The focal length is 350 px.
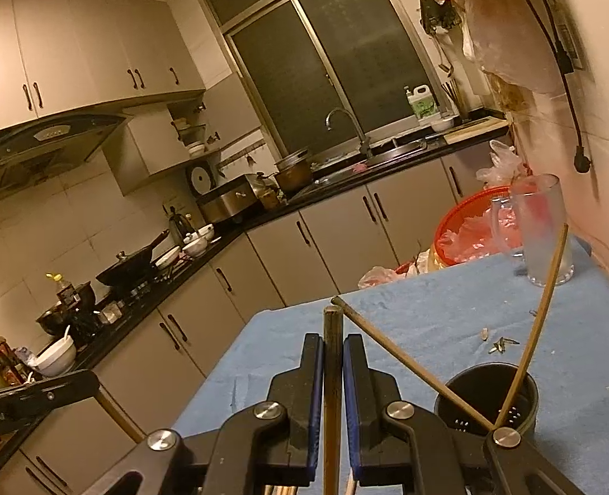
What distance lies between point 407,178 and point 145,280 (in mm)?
1296

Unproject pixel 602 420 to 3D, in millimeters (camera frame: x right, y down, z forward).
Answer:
(275, 162, 198)

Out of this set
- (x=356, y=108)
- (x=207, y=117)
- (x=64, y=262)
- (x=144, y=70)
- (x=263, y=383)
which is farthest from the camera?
(x=207, y=117)

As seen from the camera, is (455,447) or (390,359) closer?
(455,447)

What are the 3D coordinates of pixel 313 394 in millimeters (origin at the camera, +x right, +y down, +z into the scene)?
(2, 38, 85)

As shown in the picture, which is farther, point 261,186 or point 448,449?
point 261,186

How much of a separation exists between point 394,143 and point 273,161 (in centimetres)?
82.3

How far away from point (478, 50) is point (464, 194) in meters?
0.942

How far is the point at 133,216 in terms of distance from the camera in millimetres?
1858

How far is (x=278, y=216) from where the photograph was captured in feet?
5.828

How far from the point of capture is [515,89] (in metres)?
0.824

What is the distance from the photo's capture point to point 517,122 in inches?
40.16

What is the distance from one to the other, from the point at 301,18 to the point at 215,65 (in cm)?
66.7

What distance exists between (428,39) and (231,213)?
1.474 meters

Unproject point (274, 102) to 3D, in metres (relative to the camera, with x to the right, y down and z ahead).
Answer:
(-0.209, -0.972, 2.169)

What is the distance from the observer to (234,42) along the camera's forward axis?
206.3cm

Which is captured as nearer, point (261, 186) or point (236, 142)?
point (261, 186)

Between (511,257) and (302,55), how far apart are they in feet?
6.402

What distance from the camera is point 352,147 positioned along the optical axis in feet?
6.988

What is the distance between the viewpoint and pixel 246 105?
2.137 m

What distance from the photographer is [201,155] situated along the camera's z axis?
2.162 metres

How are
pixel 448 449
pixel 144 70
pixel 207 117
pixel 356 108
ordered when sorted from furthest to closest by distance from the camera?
pixel 207 117
pixel 356 108
pixel 144 70
pixel 448 449

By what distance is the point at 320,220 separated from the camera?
5.591 feet
